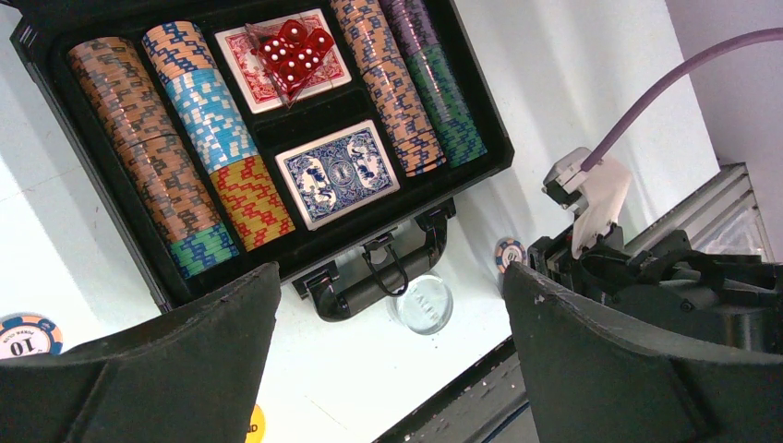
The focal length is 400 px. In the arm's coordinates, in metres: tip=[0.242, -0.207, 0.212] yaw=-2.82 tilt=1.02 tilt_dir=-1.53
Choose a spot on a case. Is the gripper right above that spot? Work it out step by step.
Case: at (61, 23)
Where the gripper would land: (304, 265)
Error right in the image ≈ -0.150 m
Error up in the image ≈ 0.147 m
Image right, in the arm's axes = (cos(yaw), sin(yaw)) = (cos(-2.82), sin(-2.82)) = (-0.949, -0.316)
Image up, in the arm's axes = (-sin(yaw), cos(yaw)) = (0.316, -0.949)
Move = error right × image right + error up × image up = -0.150 × (-0.949, -0.316) + 0.147 × (0.316, -0.949) = (0.189, -0.092) m
New position = tip + move = (0.242, -0.207) + (0.189, -0.092) = (0.431, -0.299) m
Length of the move = √(0.189² + (-0.092)²) = 0.210 m
Lined up (within 0.02 m)? 0.210 ≥ 0.02, so no
